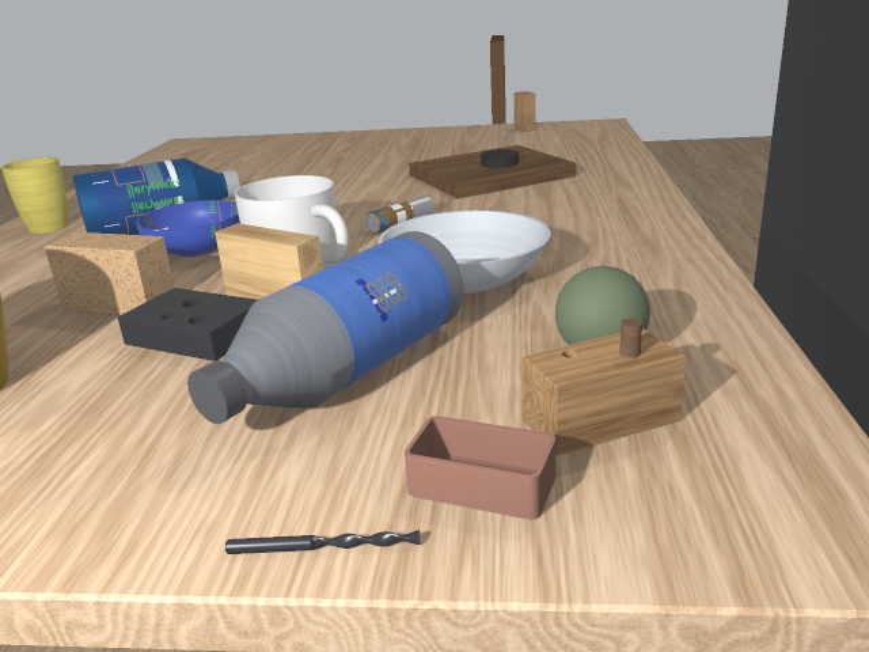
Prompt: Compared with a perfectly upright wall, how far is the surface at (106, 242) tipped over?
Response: 89 degrees.

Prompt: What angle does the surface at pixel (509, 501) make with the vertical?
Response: 0 degrees.

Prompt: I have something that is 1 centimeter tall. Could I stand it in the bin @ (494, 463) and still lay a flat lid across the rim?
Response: Yes.

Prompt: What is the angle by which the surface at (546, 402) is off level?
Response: 90 degrees.

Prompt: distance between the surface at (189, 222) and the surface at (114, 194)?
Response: 7 centimeters.

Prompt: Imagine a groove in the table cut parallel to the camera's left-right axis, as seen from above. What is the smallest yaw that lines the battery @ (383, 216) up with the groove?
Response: 43 degrees.

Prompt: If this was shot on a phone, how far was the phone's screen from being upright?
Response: 25 degrees.

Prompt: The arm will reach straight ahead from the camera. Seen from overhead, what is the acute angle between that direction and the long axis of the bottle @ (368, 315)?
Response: 37 degrees.

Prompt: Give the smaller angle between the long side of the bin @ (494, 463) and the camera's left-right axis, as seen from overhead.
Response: 21 degrees.

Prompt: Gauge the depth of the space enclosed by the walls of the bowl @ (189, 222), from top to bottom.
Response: 3 centimeters.

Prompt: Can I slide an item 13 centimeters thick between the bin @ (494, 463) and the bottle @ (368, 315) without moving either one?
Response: No.

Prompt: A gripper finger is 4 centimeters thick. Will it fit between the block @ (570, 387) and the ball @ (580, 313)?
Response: No.

